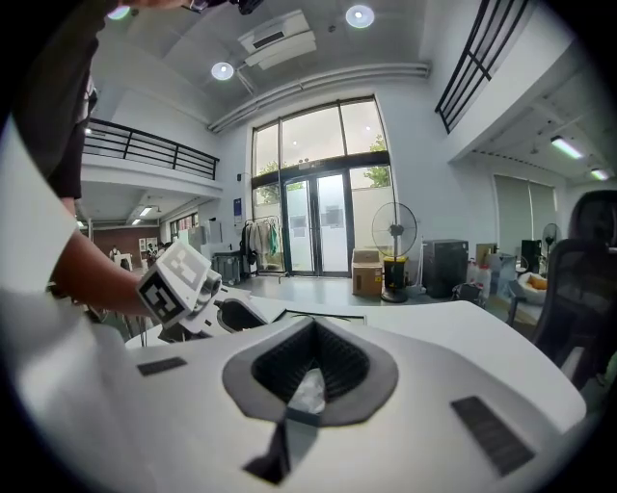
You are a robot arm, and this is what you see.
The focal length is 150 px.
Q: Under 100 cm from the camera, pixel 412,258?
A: No
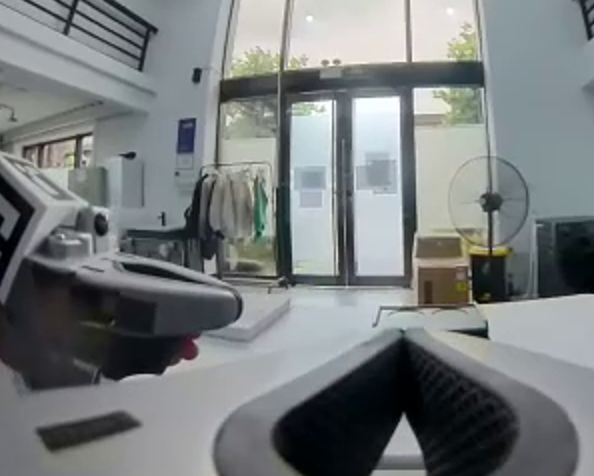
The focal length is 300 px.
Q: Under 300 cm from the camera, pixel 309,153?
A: No
